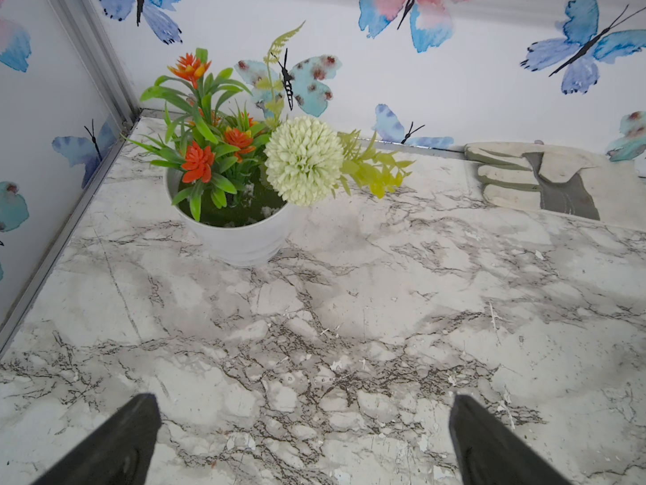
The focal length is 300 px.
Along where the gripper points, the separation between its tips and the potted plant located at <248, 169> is 19.7 centimetres.
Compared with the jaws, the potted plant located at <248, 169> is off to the left.
